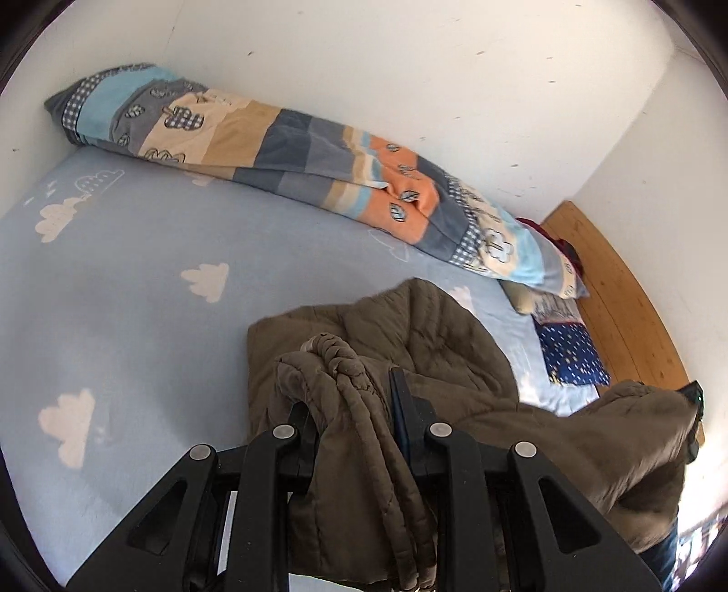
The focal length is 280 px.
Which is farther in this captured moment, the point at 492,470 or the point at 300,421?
the point at 300,421

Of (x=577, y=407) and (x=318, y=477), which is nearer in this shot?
(x=318, y=477)

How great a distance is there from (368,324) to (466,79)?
3.228ft

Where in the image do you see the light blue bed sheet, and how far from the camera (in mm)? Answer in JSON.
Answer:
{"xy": [137, 292], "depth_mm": 310}

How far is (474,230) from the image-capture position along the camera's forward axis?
72.7 centimetres

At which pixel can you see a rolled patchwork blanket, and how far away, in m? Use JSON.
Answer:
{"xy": [291, 155], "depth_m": 0.547}

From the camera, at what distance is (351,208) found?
24.94 inches

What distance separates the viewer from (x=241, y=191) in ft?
1.811

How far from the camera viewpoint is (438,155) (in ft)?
3.235

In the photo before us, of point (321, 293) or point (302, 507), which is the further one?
point (321, 293)

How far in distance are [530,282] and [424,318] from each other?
0.603 m

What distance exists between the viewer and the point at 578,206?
106.9 cm

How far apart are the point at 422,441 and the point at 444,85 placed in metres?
1.099

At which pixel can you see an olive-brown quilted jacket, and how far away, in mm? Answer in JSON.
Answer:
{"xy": [446, 346], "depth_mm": 390}

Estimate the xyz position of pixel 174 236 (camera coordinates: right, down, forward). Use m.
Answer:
(-0.328, -0.118, 0.399)

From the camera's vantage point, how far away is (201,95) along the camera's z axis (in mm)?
476

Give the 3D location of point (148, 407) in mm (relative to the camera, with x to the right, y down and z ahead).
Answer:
(-251, 121, 241)

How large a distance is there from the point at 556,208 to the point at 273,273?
1.453 metres

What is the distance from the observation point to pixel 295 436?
0.255ft

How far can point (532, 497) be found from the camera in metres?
0.047
